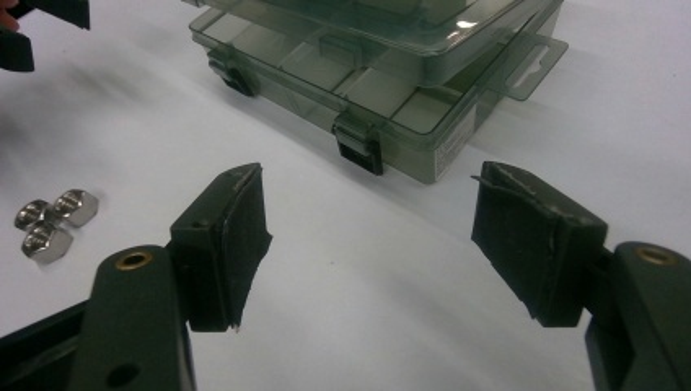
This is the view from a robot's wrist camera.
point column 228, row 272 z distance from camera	3 inches
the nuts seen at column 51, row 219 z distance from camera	9 inches
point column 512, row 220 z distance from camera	3 inches
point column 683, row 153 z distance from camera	6 inches
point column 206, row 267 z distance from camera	3 inches
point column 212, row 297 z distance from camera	3 inches
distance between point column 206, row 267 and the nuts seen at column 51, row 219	8 inches
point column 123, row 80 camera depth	12 inches
